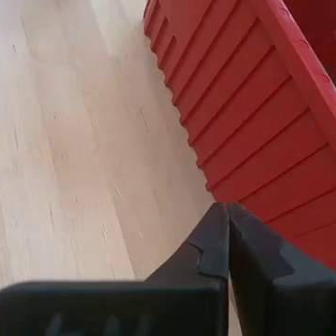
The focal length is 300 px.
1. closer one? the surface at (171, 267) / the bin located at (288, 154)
The surface at (171, 267) is closer to the camera.
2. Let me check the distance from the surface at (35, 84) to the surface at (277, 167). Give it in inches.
Best guess: 10.3 inches.
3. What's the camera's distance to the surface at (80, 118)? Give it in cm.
Roughly 33.8 centimetres.
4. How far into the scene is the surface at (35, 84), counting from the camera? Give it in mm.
Estimated at 336 millimetres.
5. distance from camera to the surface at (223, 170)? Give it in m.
Roughly 0.324 metres from the viewpoint.
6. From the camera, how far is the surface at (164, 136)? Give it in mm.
Roughly 374 millimetres.
